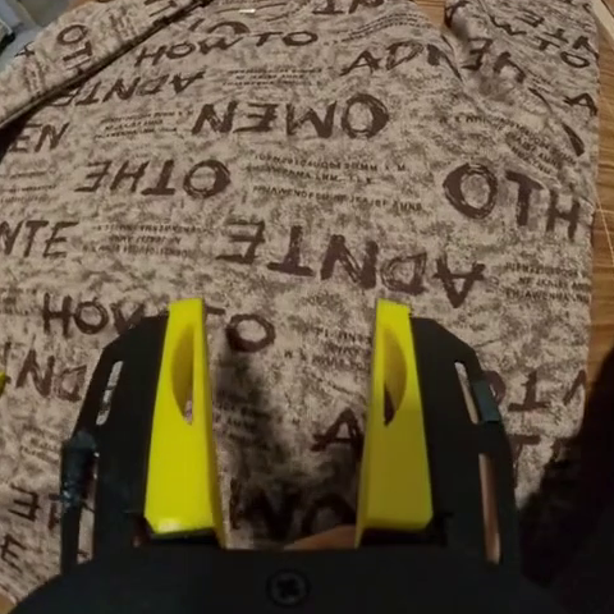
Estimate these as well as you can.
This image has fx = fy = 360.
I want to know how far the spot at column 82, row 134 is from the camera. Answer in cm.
32.9 centimetres.

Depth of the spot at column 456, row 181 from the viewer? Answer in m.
0.276 metres.

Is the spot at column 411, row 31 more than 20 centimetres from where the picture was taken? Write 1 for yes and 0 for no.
1

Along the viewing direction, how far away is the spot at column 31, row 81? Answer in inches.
12.1 inches.

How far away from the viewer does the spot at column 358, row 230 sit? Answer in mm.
273 millimetres.

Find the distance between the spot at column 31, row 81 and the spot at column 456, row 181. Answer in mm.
495 millimetres.

